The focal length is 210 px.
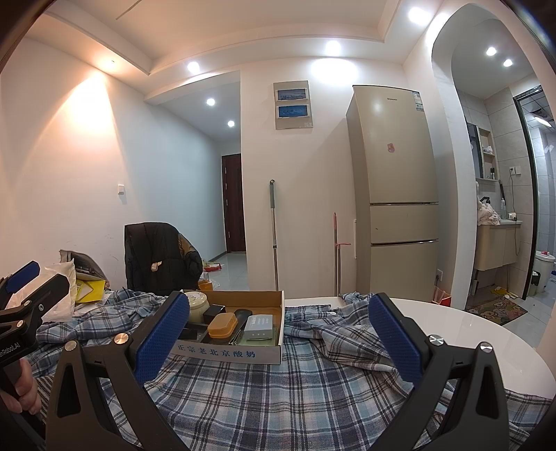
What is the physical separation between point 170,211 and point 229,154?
2.34 meters

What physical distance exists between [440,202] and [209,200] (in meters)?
3.71

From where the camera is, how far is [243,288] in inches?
101.10

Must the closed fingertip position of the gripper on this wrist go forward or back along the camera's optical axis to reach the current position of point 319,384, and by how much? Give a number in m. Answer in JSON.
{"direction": "forward", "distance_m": 0.094}

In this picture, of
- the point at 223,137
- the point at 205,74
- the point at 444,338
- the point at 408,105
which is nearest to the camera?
the point at 444,338

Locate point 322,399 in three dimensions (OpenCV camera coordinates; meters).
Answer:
(0.055, 0.204, 0.196)

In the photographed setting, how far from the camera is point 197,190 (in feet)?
11.34

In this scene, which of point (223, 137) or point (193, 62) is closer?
point (193, 62)

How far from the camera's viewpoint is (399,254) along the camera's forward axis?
1.21 meters

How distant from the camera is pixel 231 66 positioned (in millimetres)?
1698

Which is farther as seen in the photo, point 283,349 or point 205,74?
point 205,74

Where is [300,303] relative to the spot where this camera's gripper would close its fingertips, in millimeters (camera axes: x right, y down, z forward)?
(56, 137, 369)

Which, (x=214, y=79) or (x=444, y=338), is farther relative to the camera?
(x=214, y=79)

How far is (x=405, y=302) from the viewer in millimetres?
421

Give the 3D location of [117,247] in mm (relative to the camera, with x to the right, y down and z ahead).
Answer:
(-1578, 160, 1681)

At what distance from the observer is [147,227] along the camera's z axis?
56.19 inches

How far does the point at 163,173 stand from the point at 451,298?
11.269ft

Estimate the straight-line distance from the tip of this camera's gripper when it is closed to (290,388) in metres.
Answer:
0.19

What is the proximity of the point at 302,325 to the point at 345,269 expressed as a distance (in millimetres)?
1484

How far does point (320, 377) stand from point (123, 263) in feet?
7.28

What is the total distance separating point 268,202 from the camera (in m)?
1.79

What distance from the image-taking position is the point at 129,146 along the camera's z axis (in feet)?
5.84

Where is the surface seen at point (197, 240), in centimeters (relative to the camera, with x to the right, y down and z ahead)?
(-133.4, 15.5, 343.1)

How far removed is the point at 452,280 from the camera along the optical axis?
1227 mm

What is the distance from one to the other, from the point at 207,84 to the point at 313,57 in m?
1.18

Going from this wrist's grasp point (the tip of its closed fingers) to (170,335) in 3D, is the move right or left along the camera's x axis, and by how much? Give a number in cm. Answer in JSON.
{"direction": "left", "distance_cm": 5.0}

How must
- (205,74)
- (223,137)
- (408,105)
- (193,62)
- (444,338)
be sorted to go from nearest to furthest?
(444,338) → (408,105) → (193,62) → (205,74) → (223,137)
